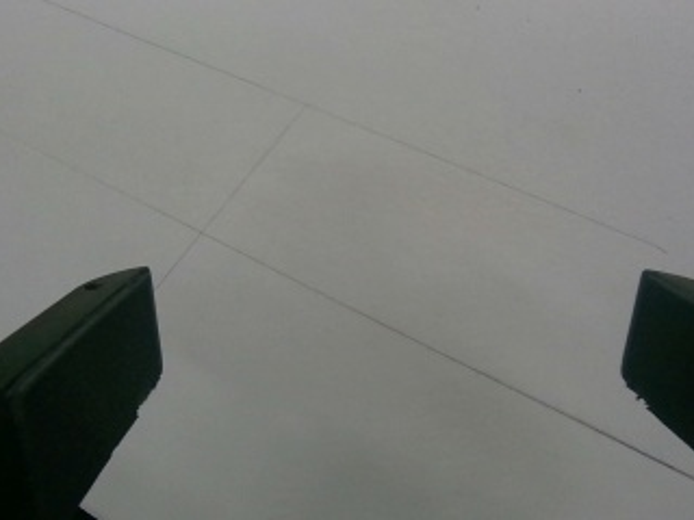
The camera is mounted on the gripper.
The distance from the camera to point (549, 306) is 200 mm.
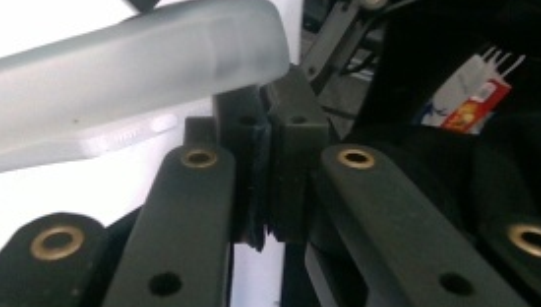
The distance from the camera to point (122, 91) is 82 mm.
